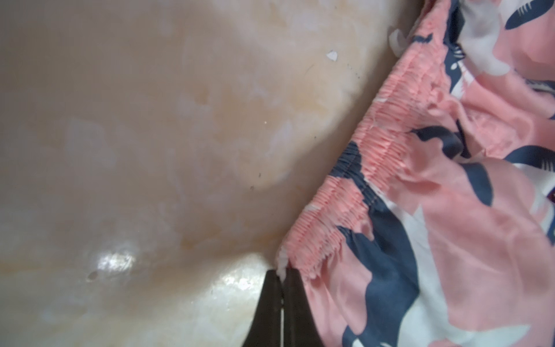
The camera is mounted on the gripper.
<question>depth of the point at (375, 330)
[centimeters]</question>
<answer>Around 10.4 centimeters.</answer>
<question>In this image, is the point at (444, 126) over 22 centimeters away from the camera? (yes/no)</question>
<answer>no</answer>
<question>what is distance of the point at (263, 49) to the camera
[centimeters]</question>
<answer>Roughly 9.9 centimeters from the viewpoint.</answer>
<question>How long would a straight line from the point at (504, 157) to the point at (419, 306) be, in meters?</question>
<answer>~0.119 meters</answer>
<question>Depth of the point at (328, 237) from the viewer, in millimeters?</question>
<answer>102 millimeters from the camera.</answer>
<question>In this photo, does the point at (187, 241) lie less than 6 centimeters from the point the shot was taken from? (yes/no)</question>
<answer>no</answer>
